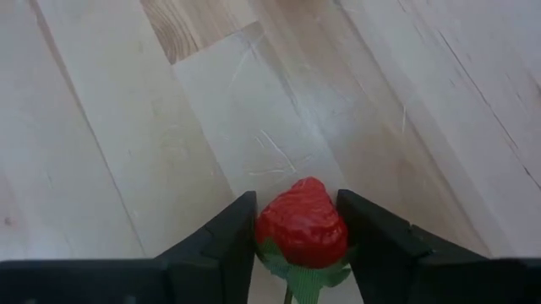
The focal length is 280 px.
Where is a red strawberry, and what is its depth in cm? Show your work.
Pixel: (300, 223)
Opposite edges: (272, 200), (342, 281)
Size in pixels = √((342 - 272)² + (281 - 200)²) = 107 px
Real size ≈ 3.5 cm
Distance from the camera = focal length · real size / size in pixels = 280 · 3.5 / 107 = 9.2 cm
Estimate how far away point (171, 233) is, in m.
0.11
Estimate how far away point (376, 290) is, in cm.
7.6
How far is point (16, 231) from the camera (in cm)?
11.7
